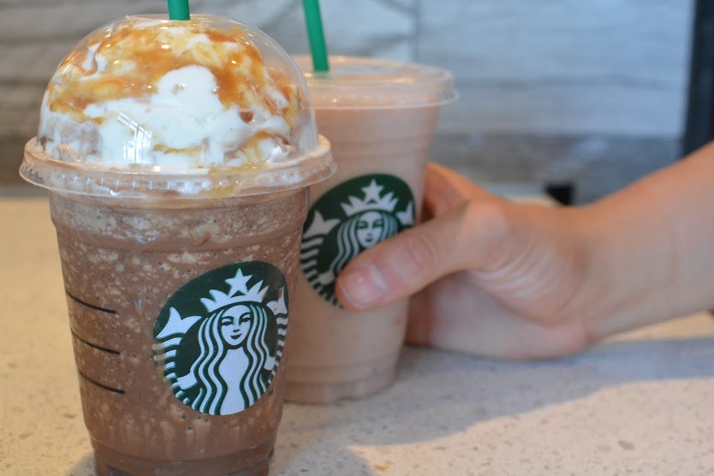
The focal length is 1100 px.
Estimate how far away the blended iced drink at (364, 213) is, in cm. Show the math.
Edge pixels: (375, 60), (362, 398)
True size ≈ 13.3 cm
Size in the image = √((375 − 362)² + (398 − 60)²) = 338 px
Depth = focal length × true size / size in the image = 1100 × 13.3 / 338 = 43.3 cm
